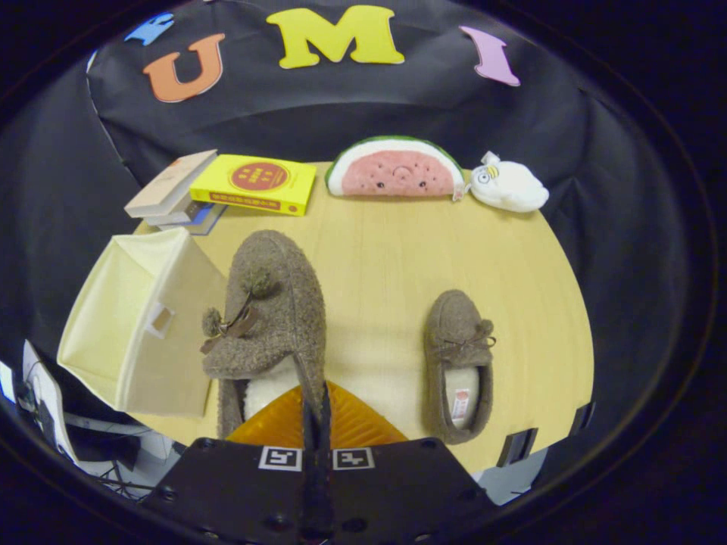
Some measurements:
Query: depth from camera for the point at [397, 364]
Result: Looks like 30.2 centimeters.
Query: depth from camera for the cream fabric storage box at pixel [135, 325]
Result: Looks like 14.7 centimeters.
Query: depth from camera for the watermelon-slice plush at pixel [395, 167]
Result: Looks like 45.7 centimeters.
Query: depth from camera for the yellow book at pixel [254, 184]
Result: Looks like 45.7 centimeters.
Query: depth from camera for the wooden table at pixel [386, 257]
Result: Looks like 42.7 centimeters.
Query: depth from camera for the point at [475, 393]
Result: Looks like 23.3 centimeters.
